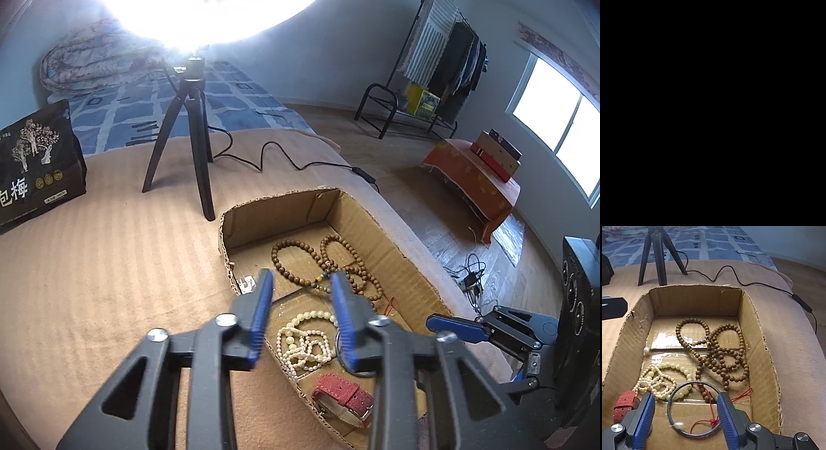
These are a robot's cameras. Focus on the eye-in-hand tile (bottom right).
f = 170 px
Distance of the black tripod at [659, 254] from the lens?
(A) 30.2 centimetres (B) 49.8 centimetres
A

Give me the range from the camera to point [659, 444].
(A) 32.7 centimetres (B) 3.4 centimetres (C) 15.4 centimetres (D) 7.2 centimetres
C

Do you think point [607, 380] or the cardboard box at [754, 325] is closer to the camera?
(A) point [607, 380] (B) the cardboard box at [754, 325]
A

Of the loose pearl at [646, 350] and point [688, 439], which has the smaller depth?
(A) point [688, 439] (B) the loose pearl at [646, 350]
A

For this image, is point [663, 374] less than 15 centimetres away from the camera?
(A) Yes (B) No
B

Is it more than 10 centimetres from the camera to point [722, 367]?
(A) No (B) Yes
B

